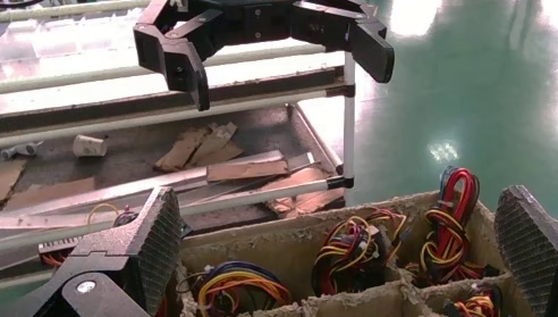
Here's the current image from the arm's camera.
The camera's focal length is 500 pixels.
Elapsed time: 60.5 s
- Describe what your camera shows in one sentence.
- Black gripper fingers are seen above a compartmented box holding bundles of coloured cables, with a rack of pale tubes and scraps of cardboard behind it.
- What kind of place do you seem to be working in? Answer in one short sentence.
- It looks like a factory or workshop with a shiny floor.
- Who is nearer to the camera, the spot at pixel [321, 214] or the spot at pixel [276, 157]? Reply in plain English.
- Between the spot at pixel [321, 214] and the spot at pixel [276, 157], the one closer to the camera is the spot at pixel [321, 214].
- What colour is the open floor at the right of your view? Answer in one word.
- Green
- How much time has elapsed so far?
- 60.5 seconds
